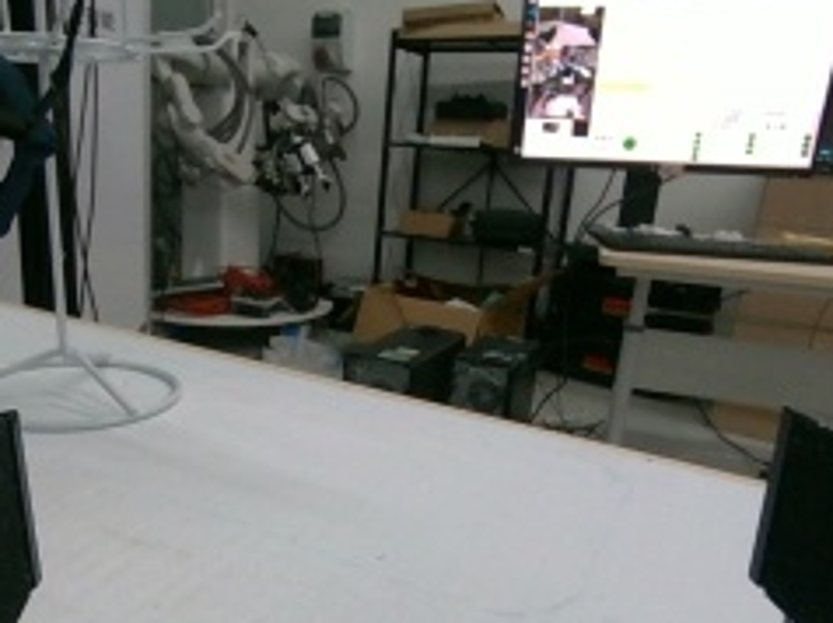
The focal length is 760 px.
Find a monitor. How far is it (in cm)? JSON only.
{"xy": [670, 78], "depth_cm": 154.9}
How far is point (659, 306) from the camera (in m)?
2.496
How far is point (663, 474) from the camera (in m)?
0.409
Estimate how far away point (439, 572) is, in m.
0.306
